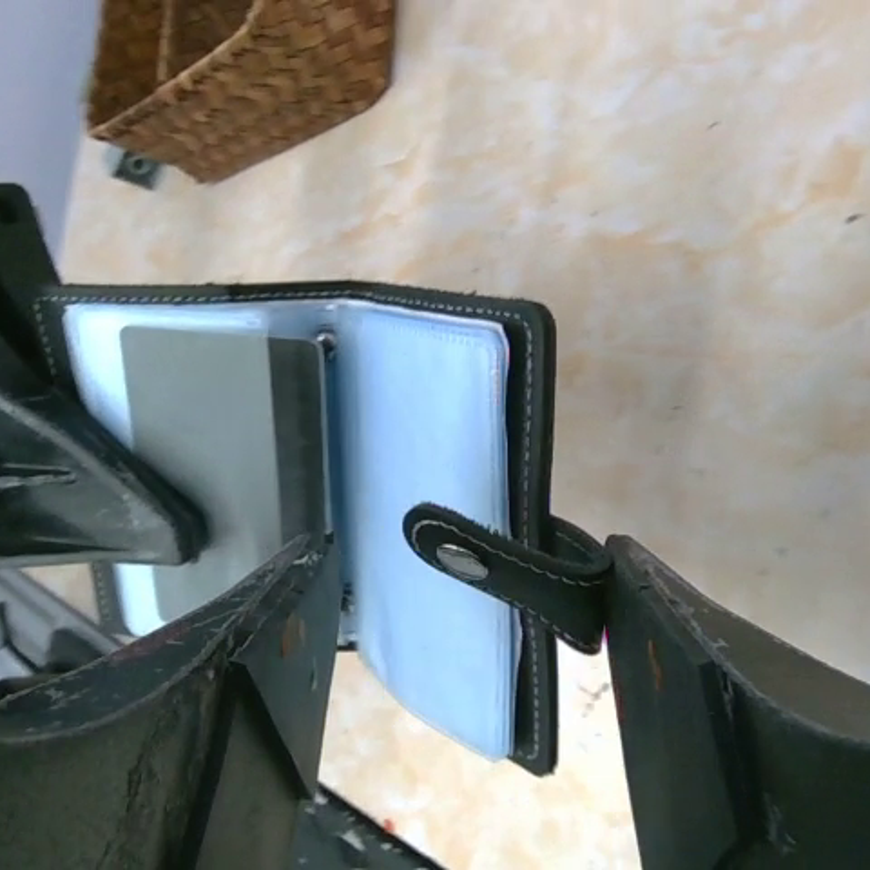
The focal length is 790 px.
The gripper must shift which way to line up with the wicker basket at pixel (227, 77), left or right?
Answer: Left.
Is the pointing axis of your fingers within 21 mm of the card holder at pixel (526, 325)?
Answer: No.
Quick check: fingertips to the wicker basket at pixel (227, 77), along the approach axis, how far? In millimeters, please.
Answer: 305 mm.
By how much should the gripper move forward to bring its tips level with the card holder at pixel (526, 325)? In millimeters, please.
Answer: 27 mm.
